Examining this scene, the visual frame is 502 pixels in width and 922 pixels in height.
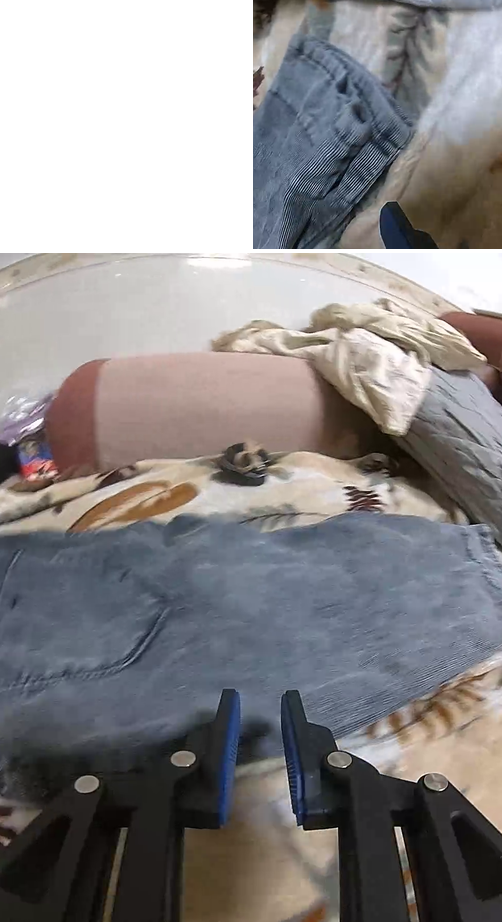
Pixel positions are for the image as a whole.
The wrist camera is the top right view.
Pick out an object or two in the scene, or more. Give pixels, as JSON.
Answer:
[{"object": "jeans", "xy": [300, 152]}]

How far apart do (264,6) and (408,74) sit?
13.14 inches

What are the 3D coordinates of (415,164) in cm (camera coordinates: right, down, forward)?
(2.3, 2.3, 15.5)

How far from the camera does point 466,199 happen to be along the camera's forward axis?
12.5cm

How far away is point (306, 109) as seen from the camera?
0.241m

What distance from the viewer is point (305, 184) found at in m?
0.169

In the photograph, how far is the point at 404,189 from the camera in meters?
0.156

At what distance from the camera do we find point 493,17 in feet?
0.496

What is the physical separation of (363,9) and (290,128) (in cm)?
13.7

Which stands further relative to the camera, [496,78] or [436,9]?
[436,9]

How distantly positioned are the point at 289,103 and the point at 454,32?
6.70 inches

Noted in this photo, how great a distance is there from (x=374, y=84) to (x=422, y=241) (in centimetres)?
12.2

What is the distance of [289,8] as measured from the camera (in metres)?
0.353

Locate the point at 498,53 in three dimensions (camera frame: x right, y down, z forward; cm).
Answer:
(7.1, -4.0, 13.8)

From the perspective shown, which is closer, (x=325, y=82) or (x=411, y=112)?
(x=411, y=112)

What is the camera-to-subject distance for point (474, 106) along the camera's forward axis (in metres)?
0.136

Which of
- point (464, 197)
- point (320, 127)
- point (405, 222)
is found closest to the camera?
point (405, 222)

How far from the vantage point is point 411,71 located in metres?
0.181
